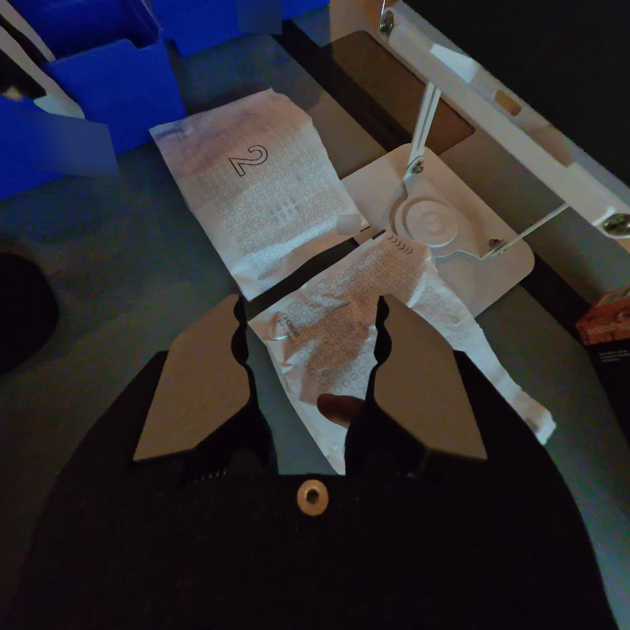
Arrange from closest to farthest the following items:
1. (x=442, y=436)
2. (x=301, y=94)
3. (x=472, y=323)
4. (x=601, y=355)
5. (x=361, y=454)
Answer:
(x=442, y=436) → (x=361, y=454) → (x=472, y=323) → (x=601, y=355) → (x=301, y=94)

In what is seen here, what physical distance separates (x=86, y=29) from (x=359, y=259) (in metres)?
0.481

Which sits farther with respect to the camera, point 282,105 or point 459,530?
point 282,105

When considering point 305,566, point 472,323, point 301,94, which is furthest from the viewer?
point 301,94

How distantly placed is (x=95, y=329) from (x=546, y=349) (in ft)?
1.542

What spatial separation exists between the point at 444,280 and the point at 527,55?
187 mm

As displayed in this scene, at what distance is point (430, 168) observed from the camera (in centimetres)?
34.0

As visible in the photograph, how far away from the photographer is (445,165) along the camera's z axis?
13.50 inches

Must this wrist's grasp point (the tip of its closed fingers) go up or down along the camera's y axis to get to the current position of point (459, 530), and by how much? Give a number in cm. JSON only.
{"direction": "down", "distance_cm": 4.7}

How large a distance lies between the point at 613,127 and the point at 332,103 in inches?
13.25

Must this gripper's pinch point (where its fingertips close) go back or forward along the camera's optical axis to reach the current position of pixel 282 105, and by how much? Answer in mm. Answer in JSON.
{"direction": "forward", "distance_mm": 163}

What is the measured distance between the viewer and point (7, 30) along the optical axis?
8.13 inches

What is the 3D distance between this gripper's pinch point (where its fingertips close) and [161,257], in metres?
0.231

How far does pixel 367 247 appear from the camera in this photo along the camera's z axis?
0.276 meters

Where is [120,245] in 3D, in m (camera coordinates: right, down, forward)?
(-0.216, -0.077, 0.294)

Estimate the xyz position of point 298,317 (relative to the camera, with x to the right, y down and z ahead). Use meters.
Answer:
(-0.016, 0.003, 0.257)

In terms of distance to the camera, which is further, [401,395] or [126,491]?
[401,395]

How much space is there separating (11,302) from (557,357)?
1.822ft

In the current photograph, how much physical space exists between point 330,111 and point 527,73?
28.0cm

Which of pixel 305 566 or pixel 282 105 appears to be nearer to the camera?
pixel 305 566

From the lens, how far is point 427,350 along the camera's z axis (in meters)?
0.090

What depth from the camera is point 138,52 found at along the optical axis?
9.93 inches

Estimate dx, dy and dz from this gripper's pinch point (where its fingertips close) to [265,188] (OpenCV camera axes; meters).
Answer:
(-0.050, -0.123, 0.134)

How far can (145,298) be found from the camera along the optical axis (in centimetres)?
27.8

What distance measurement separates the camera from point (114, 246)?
293 mm

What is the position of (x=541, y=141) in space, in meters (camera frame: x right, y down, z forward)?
(0.129, -0.099, 0.150)

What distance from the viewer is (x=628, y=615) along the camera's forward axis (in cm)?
21.9
